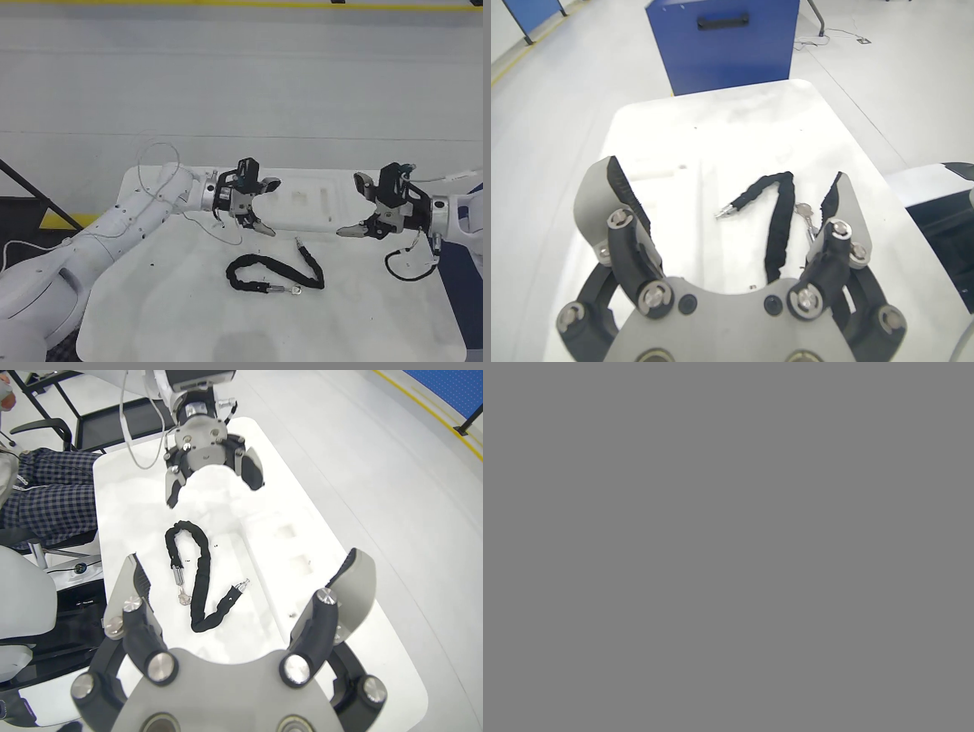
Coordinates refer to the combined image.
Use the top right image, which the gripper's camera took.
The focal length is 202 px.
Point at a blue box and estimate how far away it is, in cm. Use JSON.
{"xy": [723, 44], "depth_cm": 57.1}
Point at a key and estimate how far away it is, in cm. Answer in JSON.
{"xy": [805, 209], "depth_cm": 35.3}
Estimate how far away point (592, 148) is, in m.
1.364
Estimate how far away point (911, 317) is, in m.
0.240
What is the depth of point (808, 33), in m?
2.264
